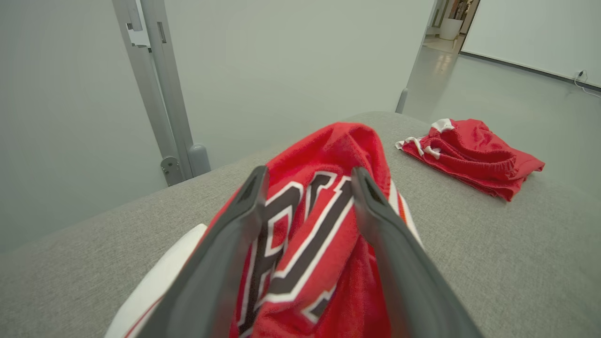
viewer distance to the surface at (131, 134): 18 inches
the surface at (87, 106) to the surface at (131, 134) dist: 3 inches
straight-line distance the surface at (186, 108) to the surface at (88, 188): 10 inches
the surface at (119, 24) z-depth: 14 inches
camera depth of the surface at (186, 108): 20 inches
